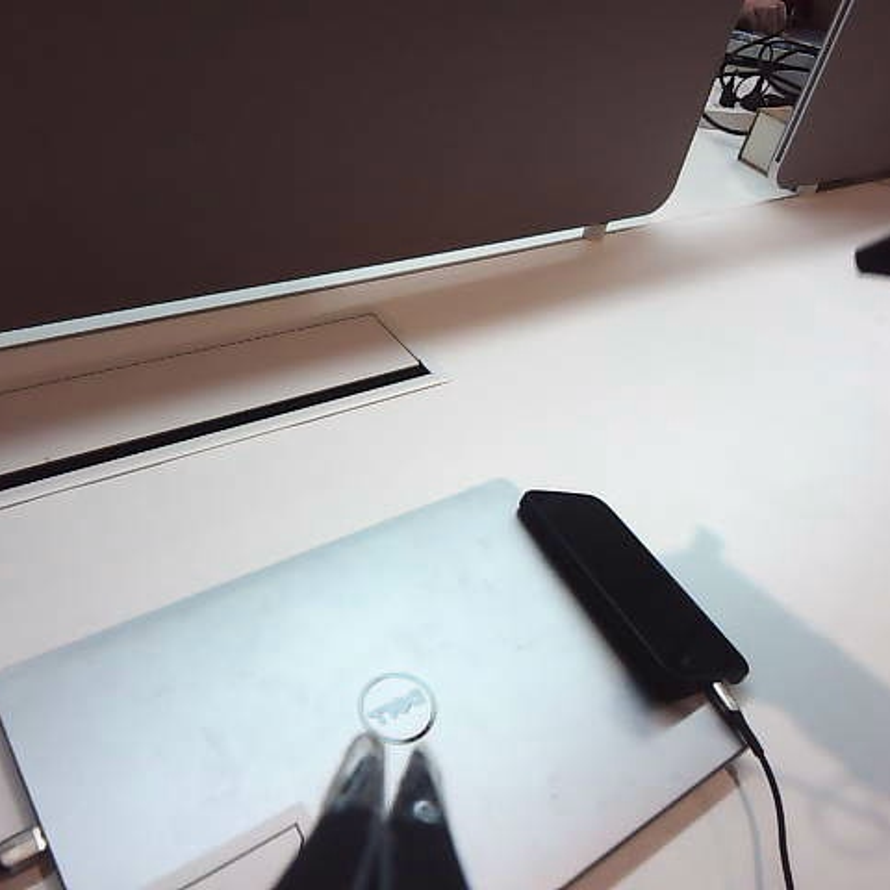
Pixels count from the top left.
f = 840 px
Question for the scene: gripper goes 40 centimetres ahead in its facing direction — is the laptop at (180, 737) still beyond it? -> No
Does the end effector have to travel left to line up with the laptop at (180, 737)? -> Yes
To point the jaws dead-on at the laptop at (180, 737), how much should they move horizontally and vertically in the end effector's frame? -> Left: 13.1 centimetres, down: 23.2 centimetres
